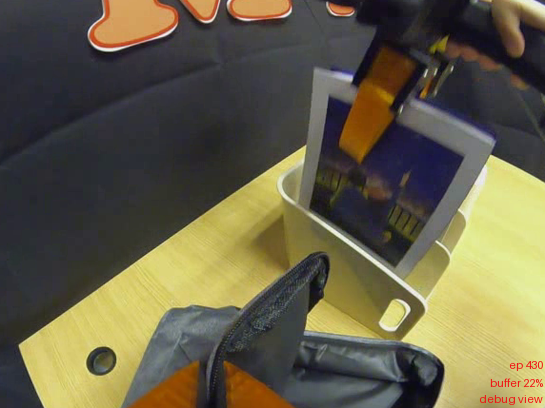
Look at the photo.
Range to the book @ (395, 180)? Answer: ~263 millimetres
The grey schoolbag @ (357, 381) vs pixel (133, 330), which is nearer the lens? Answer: the grey schoolbag @ (357, 381)
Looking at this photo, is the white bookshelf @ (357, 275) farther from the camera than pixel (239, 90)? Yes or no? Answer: no
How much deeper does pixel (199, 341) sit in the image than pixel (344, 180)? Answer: ~55 millimetres
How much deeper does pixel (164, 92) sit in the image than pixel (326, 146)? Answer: ~70 millimetres
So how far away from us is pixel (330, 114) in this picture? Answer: ~270 millimetres
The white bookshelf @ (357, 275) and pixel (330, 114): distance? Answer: ~212 millimetres
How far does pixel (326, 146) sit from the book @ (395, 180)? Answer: ~79 millimetres
